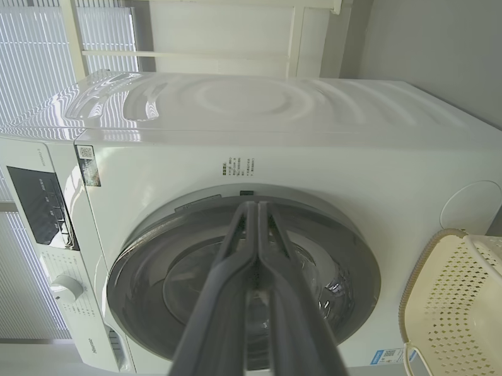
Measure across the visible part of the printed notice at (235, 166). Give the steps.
True size ~ 4.6 cm
Edge pixels: (221, 166), (254, 166)
Size in pixels = 254 - 221 = 33 px
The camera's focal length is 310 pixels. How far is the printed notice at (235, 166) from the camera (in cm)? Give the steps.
Distance = focal length * true size / size in pixels = 310 * 4.6 / 33 = 43.2 cm
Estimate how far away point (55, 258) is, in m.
0.527
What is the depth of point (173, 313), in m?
0.581
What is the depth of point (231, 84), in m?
0.671
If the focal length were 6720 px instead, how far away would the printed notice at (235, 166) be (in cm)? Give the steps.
Distance = focal length * true size / size in pixels = 6720 * 4.6 / 33 = 936.7 cm
